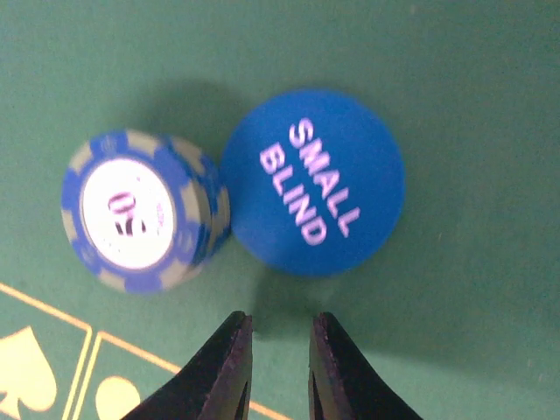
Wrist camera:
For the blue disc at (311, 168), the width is 46 millimetres.
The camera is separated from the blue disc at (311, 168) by 88 millimetres.
